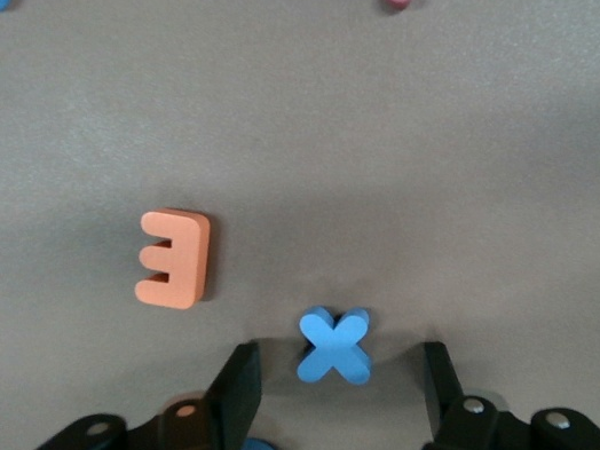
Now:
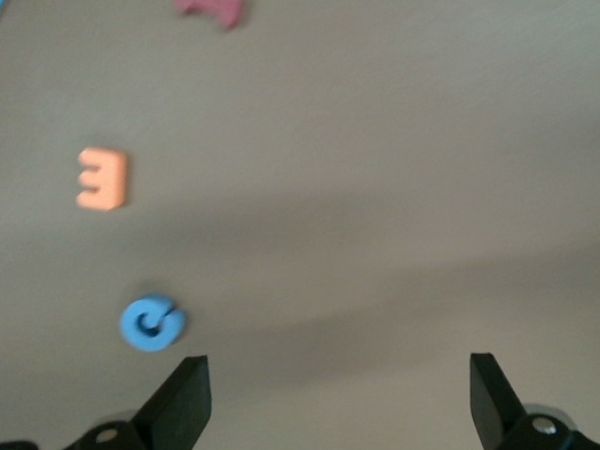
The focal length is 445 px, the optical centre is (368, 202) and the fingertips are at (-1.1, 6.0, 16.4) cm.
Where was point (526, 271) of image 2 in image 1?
out of view
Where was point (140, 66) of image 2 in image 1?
[243, 73]
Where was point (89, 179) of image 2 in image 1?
[156, 258]
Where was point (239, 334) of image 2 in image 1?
out of view
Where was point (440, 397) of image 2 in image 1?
out of view
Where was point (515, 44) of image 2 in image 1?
out of view
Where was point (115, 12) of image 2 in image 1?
out of view
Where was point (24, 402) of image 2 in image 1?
out of view
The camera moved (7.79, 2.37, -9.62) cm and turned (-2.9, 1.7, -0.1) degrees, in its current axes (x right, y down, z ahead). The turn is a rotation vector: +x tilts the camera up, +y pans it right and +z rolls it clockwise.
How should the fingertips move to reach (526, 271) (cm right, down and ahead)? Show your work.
Same point in image 1: out of view, so can't triangulate
Estimated depth ≈ 25.0 cm
Right of the camera = (x - centre x) × depth / focal length = (526 - 368) × 25.0 / 445 = 8.9 cm
Down from the camera = (y - centre y) × depth / focal length = (271 - 202) × 25.0 / 445 = 3.9 cm
Offset = (right, down, depth) - fingertips = (8.9, 3.9, 25.0) - (-1.1, 6.0, 16.4) = (10.0, -2.1, 8.6) cm
Between the fingers? no
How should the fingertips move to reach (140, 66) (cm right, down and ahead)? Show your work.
Same point in image 1: (243, 73)
Lens distortion: small
Without the rotation = (243, 73) rotated by (2.9, -1.7, 0.1) degrees = (227, 47)
Disparity in x = 227 - 140 = 87 px
Pixels from centre = 227 - 368 = -141 px
Depth = (focal length × move right - pixels from centre × move ahead) / disparity = (445 × 7.79 - (-141) × (-9.62)) / 87 = (3466.55 - 1356.42) / 87 = 2110.13 / 87 = 24.3 cm
Right of the camera ≈ -12.6 cm
Down from the camera ≈ -7.5 cm
Offset = (right, down, depth) - fingertips = (-12.6, -7.5, 24.3) - (-1.1, 6.0, 16.4) = (-11.5, -13.5, 7.9) cm
Between the fingers? no
